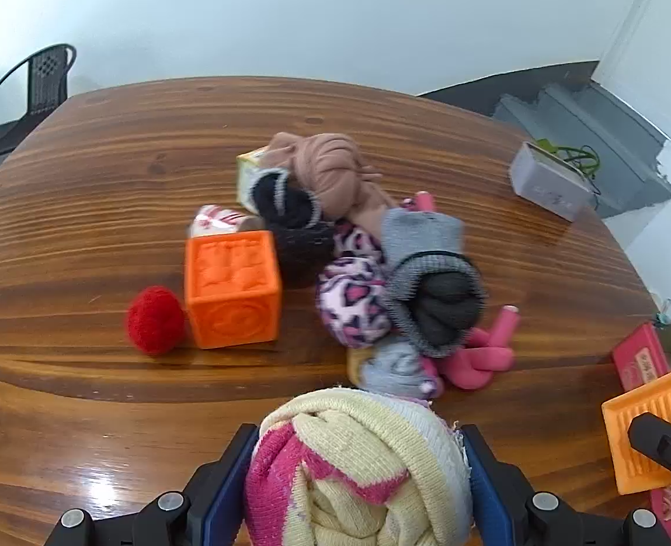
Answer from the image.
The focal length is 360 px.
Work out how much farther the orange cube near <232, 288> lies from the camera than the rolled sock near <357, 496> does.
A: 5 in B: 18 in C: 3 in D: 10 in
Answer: A: 5 in
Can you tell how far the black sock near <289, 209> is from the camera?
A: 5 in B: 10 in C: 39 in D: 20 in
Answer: B: 10 in
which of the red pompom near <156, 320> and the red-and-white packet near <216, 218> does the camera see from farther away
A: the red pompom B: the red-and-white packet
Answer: B: the red-and-white packet
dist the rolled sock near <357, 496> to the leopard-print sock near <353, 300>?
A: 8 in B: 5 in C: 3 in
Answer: B: 5 in
